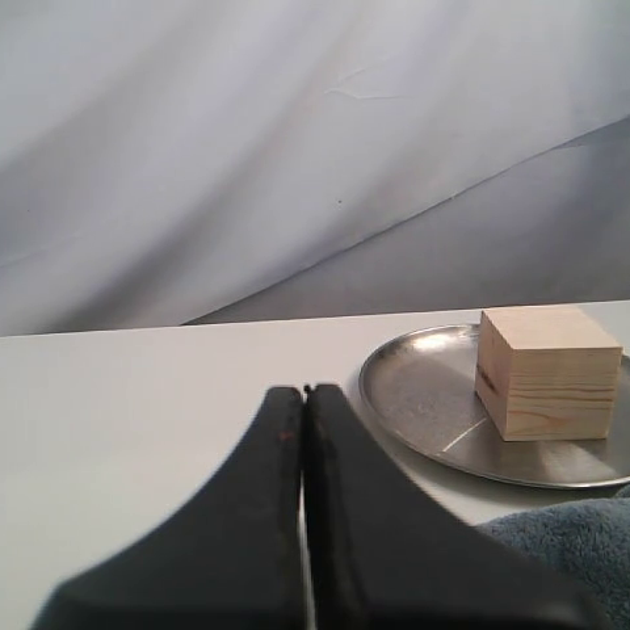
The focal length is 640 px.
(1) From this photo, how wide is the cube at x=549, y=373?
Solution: 8.8 centimeters
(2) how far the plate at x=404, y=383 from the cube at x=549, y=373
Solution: 11.5 centimeters
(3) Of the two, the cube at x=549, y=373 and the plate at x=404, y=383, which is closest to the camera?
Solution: the cube
